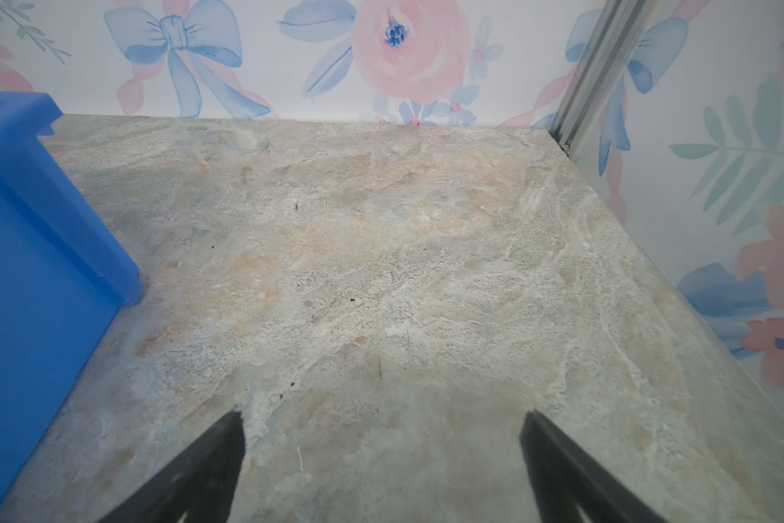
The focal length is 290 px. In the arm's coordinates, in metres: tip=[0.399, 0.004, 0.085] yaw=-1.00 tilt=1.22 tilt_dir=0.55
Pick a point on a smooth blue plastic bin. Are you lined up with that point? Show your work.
Smooth blue plastic bin: at (62, 271)
Where the gripper would land, going straight down: (374, 473)
Error right in the image ≈ -0.168 m
Error up in the image ≈ 0.077 m
Image right, in the arm's axes = (cos(yaw), sin(yaw)) = (cos(-1.00), sin(-1.00)) = (0.540, -0.841)
Image up, in the arm's axes = (-sin(yaw), cos(yaw)) = (0.841, 0.540)
Move = error right × image right + error up × image up = -0.168 × (0.540, -0.841) + 0.077 × (0.841, 0.540) = (-0.026, 0.183) m
New position = tip + move = (0.399, 0.004) + (-0.026, 0.183) = (0.373, 0.187) m
Length of the move = √((-0.026)² + 0.183²) = 0.185 m
Lined up (within 0.02 m)? 0.185 ≥ 0.02, so no
